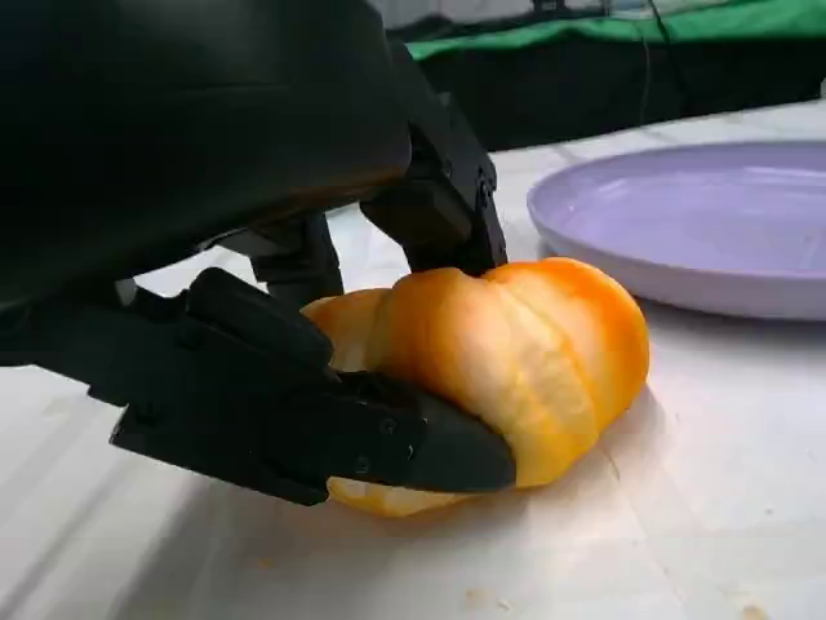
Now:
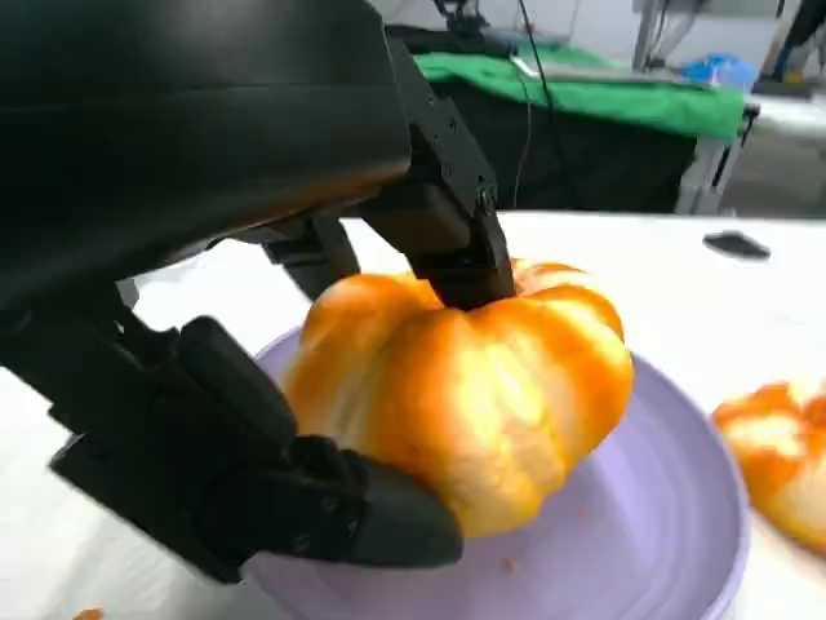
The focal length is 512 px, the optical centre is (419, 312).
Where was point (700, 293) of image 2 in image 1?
out of view
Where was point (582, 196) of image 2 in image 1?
hidden
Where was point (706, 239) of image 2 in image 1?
out of view
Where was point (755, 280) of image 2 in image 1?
out of view
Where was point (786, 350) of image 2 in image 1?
out of view
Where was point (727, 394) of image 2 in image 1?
out of view
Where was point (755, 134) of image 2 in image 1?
out of view
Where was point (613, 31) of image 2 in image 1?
out of view
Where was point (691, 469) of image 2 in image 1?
out of view
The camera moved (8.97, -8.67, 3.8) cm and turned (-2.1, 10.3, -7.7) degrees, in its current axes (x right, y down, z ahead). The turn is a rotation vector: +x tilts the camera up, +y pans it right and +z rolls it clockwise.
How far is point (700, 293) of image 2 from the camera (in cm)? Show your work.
Same point in image 1: out of view, so can't triangulate
Depth ≈ 39.8 cm
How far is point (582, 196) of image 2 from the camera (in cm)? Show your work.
Same point in image 1: hidden, so can't triangulate
Depth ≈ 83.5 cm
